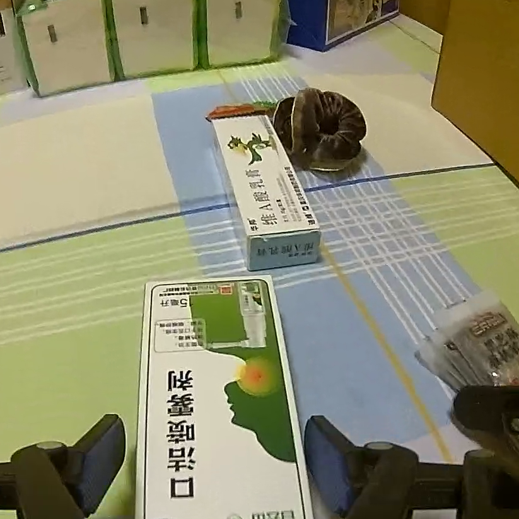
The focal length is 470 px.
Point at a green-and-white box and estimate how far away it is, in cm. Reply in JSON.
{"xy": [222, 480], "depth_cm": 13.8}
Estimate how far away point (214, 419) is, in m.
0.152
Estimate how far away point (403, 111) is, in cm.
37.1
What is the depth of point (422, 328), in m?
0.221
